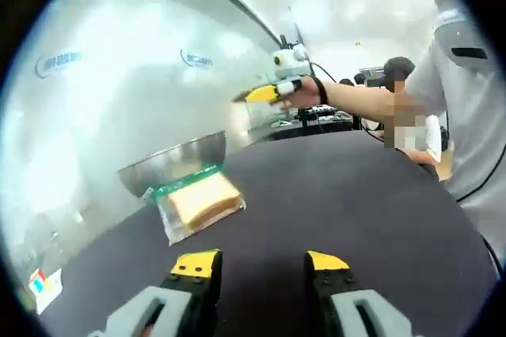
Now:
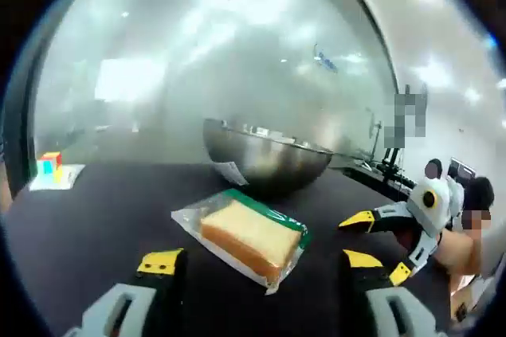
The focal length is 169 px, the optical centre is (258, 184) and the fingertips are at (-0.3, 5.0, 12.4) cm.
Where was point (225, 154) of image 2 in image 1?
[143, 185]
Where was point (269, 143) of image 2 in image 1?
[168, 153]
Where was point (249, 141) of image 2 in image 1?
[153, 162]
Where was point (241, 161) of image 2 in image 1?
[156, 183]
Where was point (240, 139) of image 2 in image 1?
[145, 165]
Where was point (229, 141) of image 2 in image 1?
[139, 174]
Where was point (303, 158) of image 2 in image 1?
[200, 147]
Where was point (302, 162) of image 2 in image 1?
[200, 151]
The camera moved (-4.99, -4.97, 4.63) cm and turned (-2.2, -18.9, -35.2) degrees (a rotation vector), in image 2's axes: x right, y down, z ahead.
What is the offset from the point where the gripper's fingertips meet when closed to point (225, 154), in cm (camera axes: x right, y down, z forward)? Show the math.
Match in image 1: (143, 185)
Lens distortion: too large to triangulate
Depth ≈ 25.8 cm
Right of the camera ≈ -5.1 cm
Down from the camera ≈ -4.8 cm
From the fingertips = (right, down, depth) - fingertips = (-5.1, -4.8, 25.8) - (-0.3, 5.0, 12.4) = (-4.8, -9.8, 13.4) cm
Would closing now pinch that exact spot? no
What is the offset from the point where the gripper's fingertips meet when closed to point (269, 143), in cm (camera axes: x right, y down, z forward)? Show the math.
Match in image 1: (168, 153)
Lens distortion: too large to triangulate
Depth ≈ 22.1 cm
Right of the camera ≈ 1.5 cm
Down from the camera ≈ -5.5 cm
From the fingertips = (right, down, depth) - fingertips = (1.5, -5.5, 22.1) - (-0.3, 5.0, 12.4) = (1.8, -10.5, 9.7) cm
Would closing now pinch that exact spot? no
